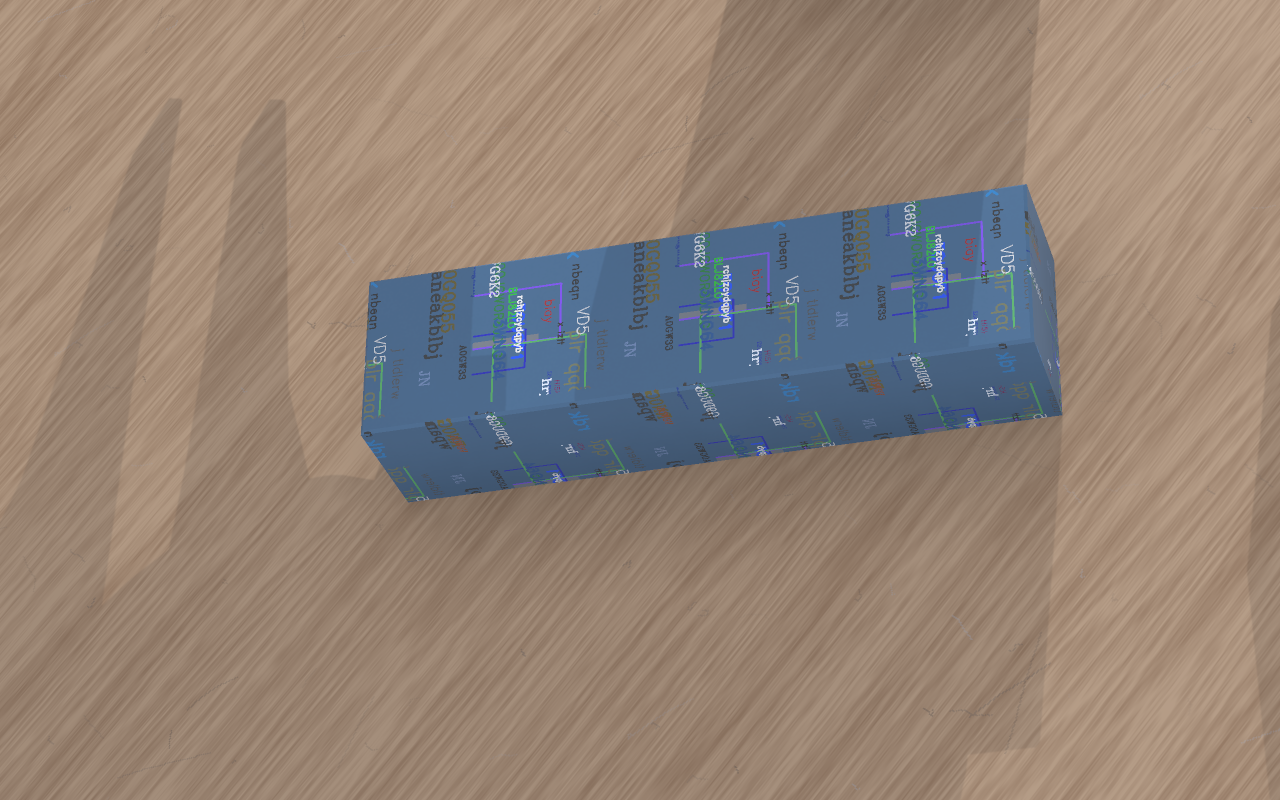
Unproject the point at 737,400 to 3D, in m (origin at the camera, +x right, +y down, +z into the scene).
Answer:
(0.025, 0.000, 0.949)

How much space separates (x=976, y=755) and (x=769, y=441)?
10.5 centimetres

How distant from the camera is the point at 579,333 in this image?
37.87 inches

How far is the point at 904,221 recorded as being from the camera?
3.119ft

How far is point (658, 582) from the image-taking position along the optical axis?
3.162ft

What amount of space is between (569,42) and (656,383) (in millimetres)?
151

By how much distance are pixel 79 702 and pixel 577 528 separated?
142 mm

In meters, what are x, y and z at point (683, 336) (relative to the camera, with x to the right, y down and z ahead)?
(0.011, -0.016, 0.952)

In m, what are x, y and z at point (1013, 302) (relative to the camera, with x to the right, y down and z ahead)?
(0.093, -0.024, 0.929)

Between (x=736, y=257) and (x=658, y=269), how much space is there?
21mm

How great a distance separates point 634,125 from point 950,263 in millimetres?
134

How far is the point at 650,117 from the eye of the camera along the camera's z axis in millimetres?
1039

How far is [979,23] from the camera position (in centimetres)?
102.3

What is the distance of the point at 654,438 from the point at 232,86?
201mm

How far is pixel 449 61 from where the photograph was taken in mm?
1070

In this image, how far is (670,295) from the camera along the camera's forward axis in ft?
3.149

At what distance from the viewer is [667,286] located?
37.85 inches

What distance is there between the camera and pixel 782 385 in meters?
0.942
